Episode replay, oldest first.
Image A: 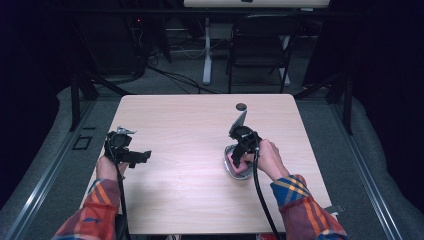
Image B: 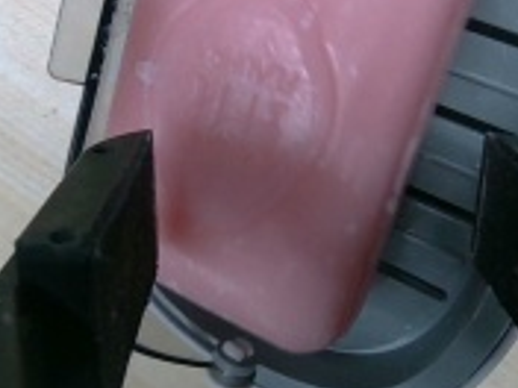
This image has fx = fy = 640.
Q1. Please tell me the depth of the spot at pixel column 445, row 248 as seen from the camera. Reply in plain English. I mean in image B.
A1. The spot at pixel column 445, row 248 sits about 10.9 cm away.

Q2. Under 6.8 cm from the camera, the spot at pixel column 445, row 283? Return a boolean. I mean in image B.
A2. False

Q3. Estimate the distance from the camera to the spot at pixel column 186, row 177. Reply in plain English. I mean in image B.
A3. I'd say 11.1 cm.

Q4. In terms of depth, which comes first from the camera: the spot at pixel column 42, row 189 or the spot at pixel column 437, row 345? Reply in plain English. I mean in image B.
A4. The spot at pixel column 437, row 345 is the nearer one.

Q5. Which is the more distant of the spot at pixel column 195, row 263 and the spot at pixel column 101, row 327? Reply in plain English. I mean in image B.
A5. Looks like the spot at pixel column 195, row 263.

